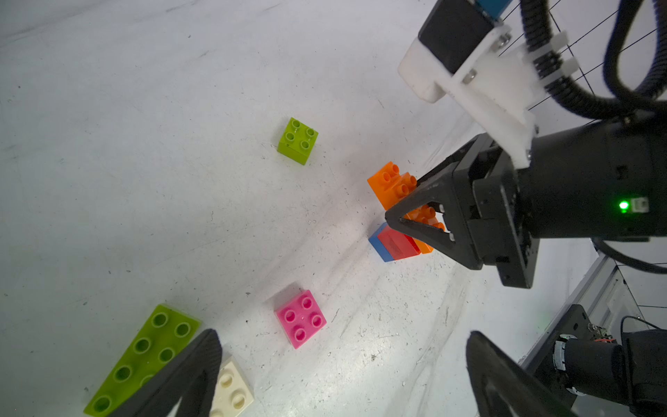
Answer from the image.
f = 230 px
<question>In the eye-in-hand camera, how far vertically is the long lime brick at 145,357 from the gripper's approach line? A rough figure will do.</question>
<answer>6 cm down</answer>
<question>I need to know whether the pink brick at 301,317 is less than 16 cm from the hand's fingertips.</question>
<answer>yes</answer>
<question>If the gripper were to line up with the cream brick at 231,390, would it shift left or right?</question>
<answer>left</answer>
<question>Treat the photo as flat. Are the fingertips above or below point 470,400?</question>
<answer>above</answer>
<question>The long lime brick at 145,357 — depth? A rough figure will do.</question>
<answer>15 cm</answer>
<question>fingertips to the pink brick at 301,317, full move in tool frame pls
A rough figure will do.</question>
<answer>4 cm left, 7 cm down and 7 cm forward</answer>
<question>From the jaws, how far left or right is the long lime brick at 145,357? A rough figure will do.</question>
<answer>13 cm left</answer>
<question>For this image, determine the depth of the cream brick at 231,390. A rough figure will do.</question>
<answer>16 cm</answer>
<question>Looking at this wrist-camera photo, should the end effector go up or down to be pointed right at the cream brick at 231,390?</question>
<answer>down</answer>
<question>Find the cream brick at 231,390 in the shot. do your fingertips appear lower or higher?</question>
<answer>higher</answer>
